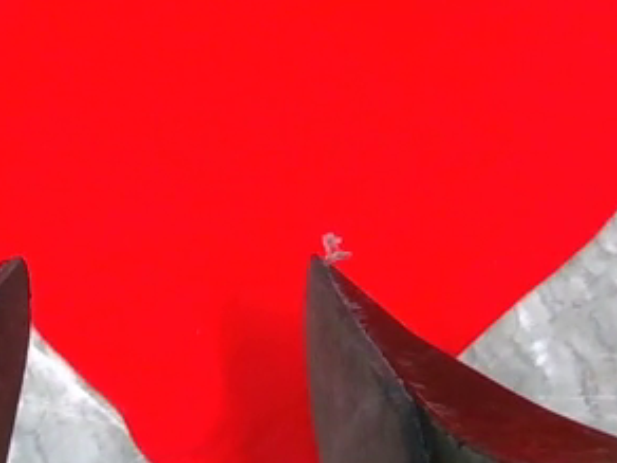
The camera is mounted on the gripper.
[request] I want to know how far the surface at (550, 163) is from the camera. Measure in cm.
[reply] 23.5
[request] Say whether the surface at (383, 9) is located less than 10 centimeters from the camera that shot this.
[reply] no
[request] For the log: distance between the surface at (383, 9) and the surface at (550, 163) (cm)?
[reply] 6.2
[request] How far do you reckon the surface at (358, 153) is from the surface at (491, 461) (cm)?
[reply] 17.0
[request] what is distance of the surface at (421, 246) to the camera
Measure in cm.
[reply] 23.7
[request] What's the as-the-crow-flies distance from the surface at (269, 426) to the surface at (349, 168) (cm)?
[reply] 7.7
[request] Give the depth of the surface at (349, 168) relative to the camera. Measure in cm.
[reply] 23.0
